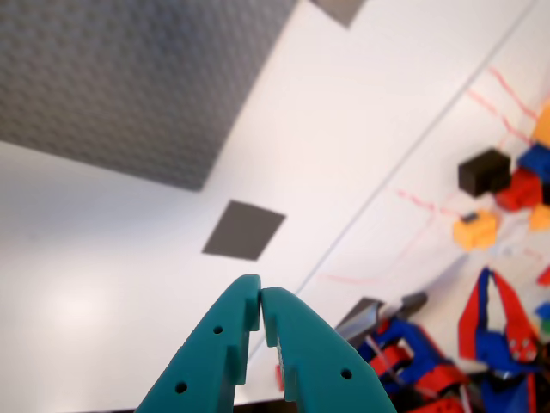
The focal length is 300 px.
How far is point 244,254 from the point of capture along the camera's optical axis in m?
0.242

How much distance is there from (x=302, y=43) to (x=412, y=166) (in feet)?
0.429

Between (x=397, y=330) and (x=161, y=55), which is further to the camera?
(x=397, y=330)

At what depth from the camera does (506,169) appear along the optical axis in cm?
24.2

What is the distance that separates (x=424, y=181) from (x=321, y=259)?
0.108 metres

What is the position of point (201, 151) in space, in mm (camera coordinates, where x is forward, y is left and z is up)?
(179, 44, 32)

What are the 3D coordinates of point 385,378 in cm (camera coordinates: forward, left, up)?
(32.8, -11.8, -18.8)

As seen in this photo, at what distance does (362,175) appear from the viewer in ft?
0.740

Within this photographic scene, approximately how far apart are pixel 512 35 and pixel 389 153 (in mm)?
102

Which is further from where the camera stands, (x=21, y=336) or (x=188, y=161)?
(x=21, y=336)

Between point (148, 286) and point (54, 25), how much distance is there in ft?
0.581

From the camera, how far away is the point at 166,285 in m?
0.239

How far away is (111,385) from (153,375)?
40 mm

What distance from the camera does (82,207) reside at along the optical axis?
0.600 feet

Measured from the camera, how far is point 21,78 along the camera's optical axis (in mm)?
135

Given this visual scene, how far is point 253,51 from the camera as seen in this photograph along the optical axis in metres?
0.155

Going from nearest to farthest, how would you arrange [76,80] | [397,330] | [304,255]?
[76,80] < [304,255] < [397,330]

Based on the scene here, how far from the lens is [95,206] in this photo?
184 mm

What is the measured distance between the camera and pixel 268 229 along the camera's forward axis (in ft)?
0.761

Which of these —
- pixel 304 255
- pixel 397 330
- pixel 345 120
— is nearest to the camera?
pixel 345 120

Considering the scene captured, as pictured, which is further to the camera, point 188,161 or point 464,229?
point 464,229

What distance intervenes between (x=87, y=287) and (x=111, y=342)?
75mm

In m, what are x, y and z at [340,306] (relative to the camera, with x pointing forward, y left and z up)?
(0.329, -0.070, -0.112)
